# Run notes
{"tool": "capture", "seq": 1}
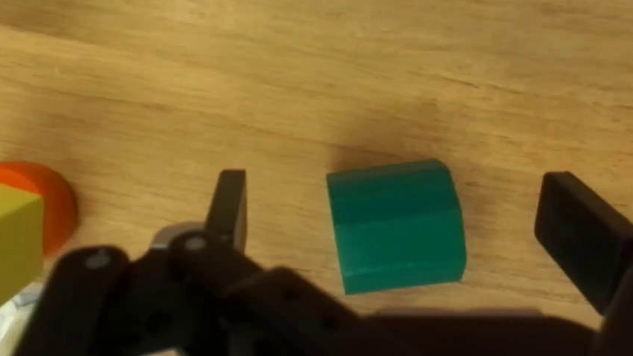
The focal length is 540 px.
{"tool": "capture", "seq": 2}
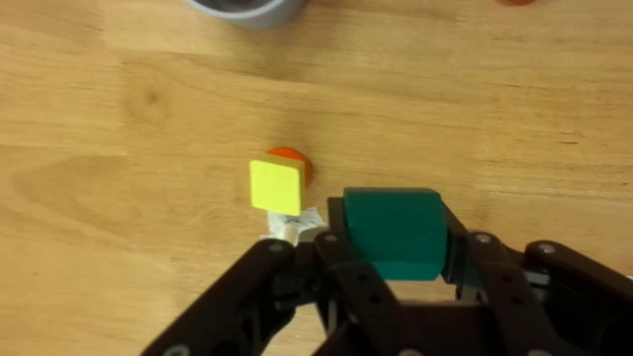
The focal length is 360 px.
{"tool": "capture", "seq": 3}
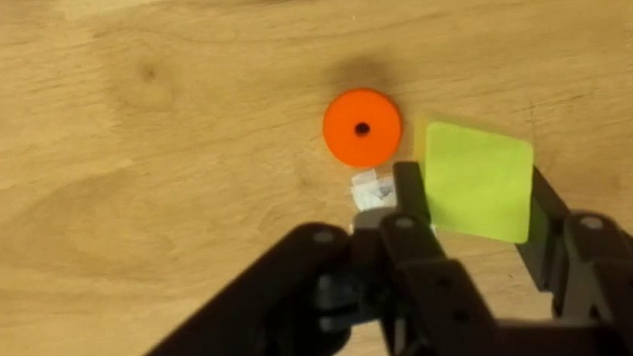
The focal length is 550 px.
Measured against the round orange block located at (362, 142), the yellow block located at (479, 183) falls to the right in the image.
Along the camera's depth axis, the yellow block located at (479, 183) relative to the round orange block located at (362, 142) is closer.
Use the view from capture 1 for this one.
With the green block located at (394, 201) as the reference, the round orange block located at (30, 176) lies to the left in the picture.
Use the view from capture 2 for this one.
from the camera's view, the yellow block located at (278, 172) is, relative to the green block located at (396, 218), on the left.
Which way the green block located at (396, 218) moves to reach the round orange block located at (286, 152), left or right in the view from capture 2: left.
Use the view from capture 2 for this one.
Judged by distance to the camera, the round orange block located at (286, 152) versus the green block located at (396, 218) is farther.
